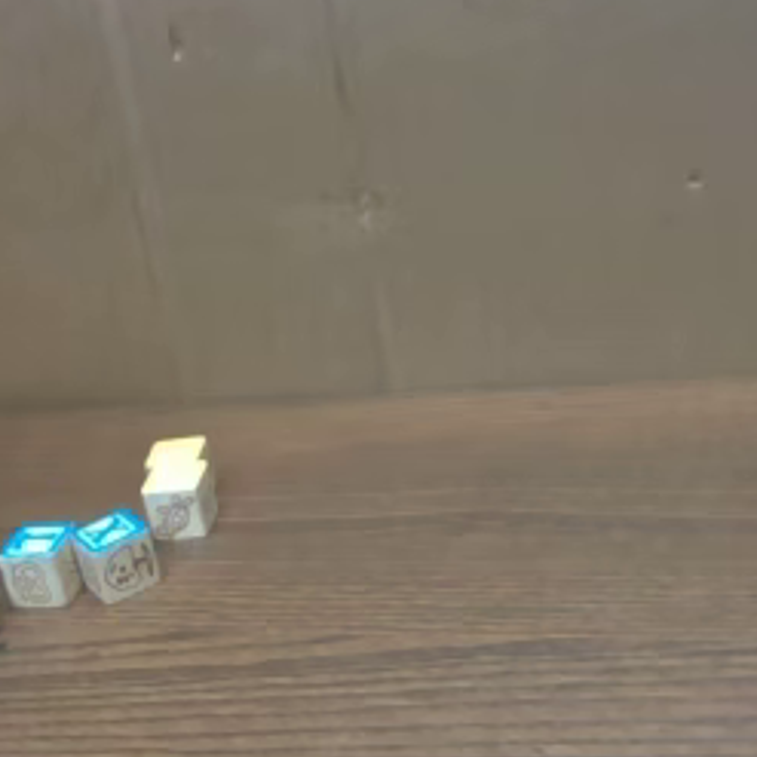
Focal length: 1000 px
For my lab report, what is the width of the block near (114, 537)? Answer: About 3.6 centimeters.
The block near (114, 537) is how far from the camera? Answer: About 47.0 centimeters.
